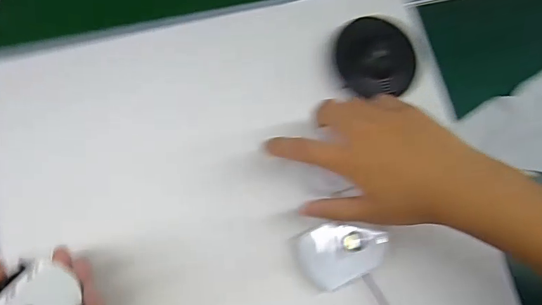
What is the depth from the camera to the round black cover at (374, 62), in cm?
43.5
